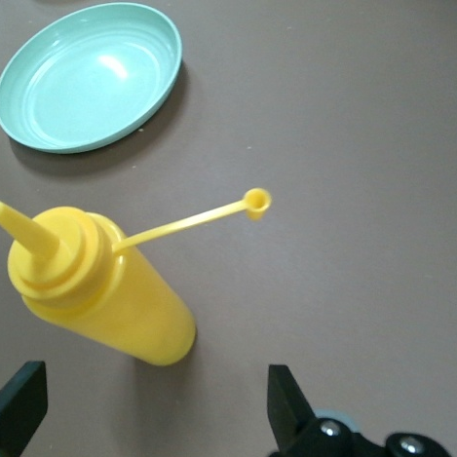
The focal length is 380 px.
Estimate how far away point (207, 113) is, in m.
0.345
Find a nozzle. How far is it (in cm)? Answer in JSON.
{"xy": [25, 231], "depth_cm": 11.8}
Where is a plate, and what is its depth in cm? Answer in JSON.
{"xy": [82, 85], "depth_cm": 39.3}
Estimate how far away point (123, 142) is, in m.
0.353
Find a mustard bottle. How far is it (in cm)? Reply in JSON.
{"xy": [82, 275], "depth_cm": 13.0}
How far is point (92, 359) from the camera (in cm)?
27.1
